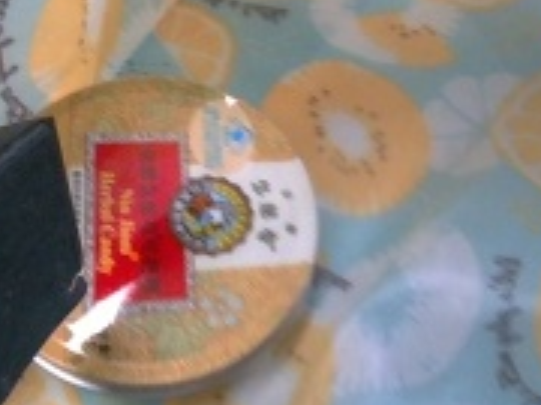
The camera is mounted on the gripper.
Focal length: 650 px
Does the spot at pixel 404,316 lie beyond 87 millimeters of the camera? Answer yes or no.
Yes
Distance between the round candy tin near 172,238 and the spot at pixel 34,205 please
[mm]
About 63 millimeters apart.
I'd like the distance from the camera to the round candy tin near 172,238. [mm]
140 millimeters.
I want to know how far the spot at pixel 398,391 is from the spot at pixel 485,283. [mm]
Best guess: 32 millimeters.
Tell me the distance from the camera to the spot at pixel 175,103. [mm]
About 154 millimeters from the camera.
